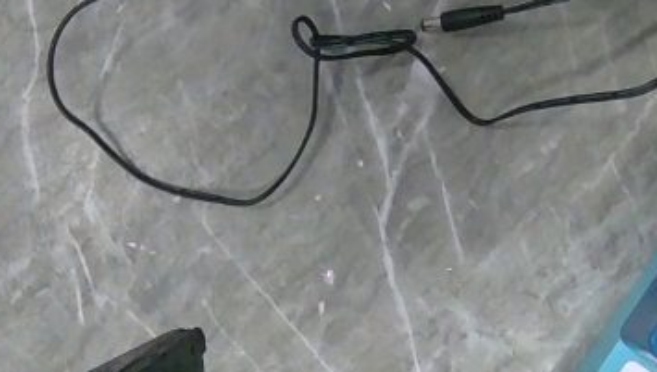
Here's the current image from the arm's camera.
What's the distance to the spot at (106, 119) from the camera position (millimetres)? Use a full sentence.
The picture puts the spot at (106, 119) at a depth of 360 millimetres.
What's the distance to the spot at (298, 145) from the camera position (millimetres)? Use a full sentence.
The picture puts the spot at (298, 145) at a depth of 347 millimetres.
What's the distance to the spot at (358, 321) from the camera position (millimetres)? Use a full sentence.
The picture puts the spot at (358, 321) at a depth of 337 millimetres.
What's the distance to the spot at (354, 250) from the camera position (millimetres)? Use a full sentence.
The picture puts the spot at (354, 250) at a depth of 340 millimetres.
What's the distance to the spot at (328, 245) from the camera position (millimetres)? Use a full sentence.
The picture puts the spot at (328, 245) at a depth of 341 millimetres.
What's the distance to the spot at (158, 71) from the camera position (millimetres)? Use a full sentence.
The picture puts the spot at (158, 71) at a depth of 358 millimetres.
